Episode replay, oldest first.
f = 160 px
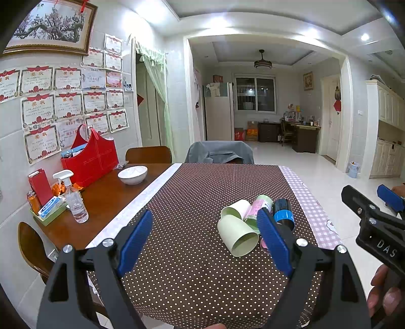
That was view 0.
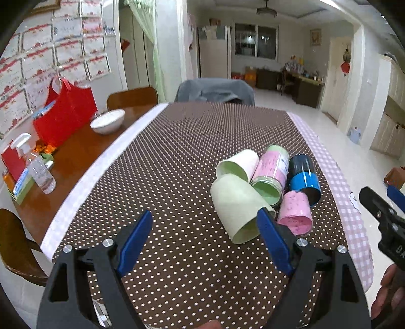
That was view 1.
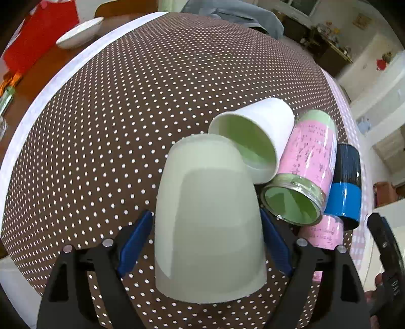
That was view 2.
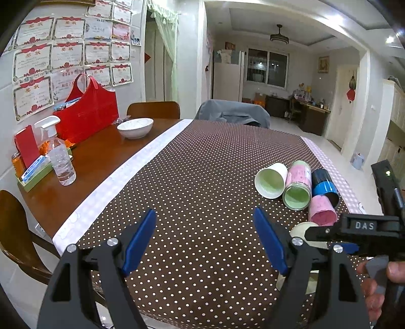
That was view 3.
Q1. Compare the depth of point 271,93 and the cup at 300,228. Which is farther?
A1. point 271,93

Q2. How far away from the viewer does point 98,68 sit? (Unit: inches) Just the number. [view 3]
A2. 29.6

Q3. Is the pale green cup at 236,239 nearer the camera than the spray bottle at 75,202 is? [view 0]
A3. yes

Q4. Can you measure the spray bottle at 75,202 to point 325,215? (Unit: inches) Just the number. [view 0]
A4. 36.9

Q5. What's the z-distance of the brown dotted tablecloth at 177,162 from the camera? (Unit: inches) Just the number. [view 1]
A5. 15.6

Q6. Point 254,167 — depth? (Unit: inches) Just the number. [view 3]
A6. 17.6

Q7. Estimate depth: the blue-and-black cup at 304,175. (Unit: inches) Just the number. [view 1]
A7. 10.3

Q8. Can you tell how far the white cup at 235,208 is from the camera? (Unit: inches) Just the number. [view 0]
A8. 16.9

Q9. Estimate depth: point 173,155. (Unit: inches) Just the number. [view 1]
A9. 16.5

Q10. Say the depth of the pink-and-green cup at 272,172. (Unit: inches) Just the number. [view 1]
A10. 10.4

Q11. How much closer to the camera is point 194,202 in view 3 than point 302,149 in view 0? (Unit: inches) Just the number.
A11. 125.4

